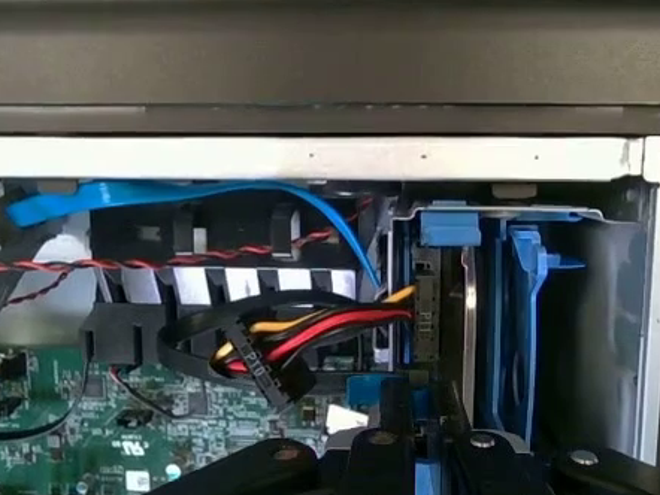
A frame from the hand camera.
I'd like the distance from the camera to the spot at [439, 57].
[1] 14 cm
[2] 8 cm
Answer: [1] 14 cm
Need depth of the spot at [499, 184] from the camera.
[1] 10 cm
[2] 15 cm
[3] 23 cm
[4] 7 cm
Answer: [2] 15 cm
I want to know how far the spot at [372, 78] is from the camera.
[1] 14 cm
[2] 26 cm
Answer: [1] 14 cm
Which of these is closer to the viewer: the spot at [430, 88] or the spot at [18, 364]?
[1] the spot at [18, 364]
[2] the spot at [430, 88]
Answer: [2] the spot at [430, 88]
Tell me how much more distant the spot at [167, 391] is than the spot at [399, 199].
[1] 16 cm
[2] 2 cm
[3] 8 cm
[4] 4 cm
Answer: [1] 16 cm
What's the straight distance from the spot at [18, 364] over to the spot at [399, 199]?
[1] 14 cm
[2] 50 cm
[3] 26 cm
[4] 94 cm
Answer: [3] 26 cm
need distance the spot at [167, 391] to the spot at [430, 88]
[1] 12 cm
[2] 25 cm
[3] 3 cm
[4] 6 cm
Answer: [2] 25 cm
